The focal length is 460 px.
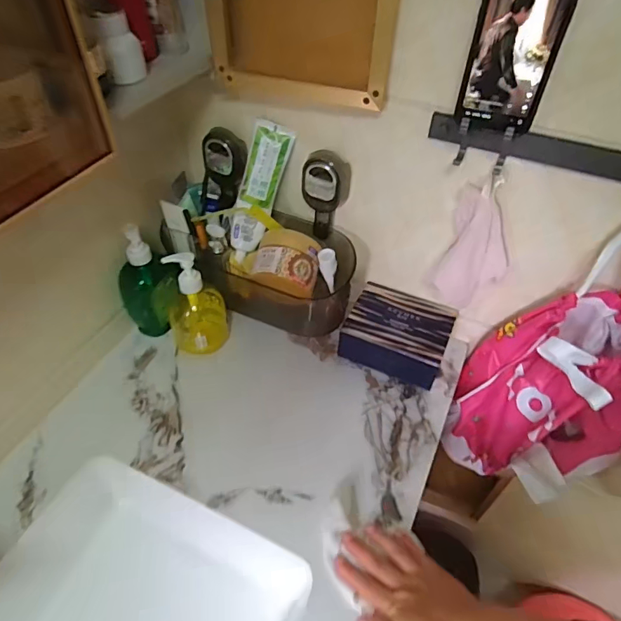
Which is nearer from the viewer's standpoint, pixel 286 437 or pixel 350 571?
pixel 350 571

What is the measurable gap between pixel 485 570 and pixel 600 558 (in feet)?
1.030

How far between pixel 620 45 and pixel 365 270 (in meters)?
0.421

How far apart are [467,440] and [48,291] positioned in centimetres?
66.5

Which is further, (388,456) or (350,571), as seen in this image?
(388,456)

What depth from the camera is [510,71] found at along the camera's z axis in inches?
17.60

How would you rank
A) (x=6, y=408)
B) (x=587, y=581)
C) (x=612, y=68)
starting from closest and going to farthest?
(x=612, y=68) → (x=6, y=408) → (x=587, y=581)

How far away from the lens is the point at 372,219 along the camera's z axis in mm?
659

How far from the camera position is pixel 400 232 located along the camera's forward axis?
649 millimetres

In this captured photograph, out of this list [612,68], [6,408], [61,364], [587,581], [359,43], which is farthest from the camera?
[587,581]

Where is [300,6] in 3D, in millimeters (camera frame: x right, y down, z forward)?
(-11, -330, 498)

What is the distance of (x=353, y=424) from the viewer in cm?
64.2

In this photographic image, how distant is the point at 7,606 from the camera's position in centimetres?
51.9

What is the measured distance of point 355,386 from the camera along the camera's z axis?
2.249 ft

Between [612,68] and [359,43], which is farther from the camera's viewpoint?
[359,43]

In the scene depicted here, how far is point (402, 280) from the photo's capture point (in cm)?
69.6

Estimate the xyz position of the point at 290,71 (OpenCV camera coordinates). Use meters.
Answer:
(-0.024, -0.286, 0.547)

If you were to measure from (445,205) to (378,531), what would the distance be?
1.329ft

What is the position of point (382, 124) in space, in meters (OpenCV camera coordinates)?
(0.087, -0.225, 0.554)

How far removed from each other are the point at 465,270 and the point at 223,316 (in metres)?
0.366

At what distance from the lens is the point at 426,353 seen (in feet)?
2.121

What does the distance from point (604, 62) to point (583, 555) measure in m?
1.241

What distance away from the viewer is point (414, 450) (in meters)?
0.612
